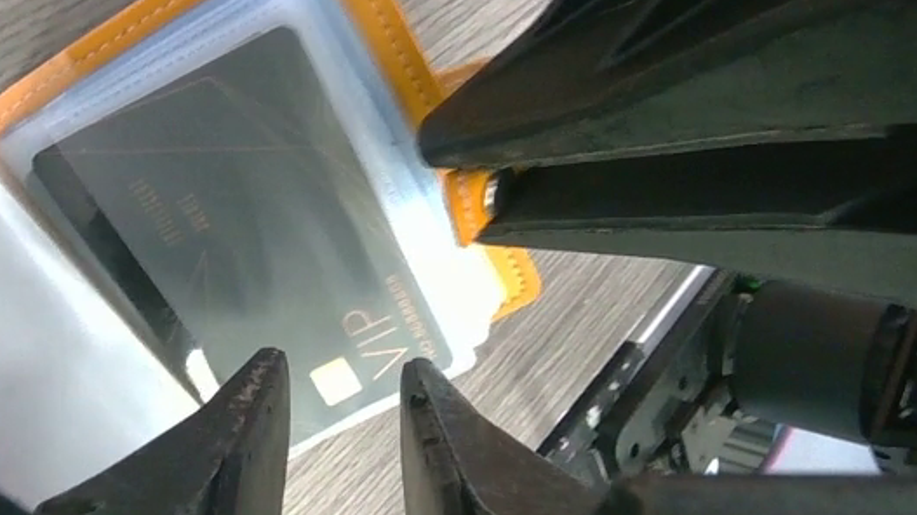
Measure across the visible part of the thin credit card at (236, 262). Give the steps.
Actual size ~ 5.2 cm
Endpoints: (146, 310), (372, 191)
Apparent size = sqrt((372 - 146)**2 + (310 - 191)**2) = 255 px
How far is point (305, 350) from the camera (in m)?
0.161
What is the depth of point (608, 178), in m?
0.122
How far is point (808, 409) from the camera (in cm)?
29.7
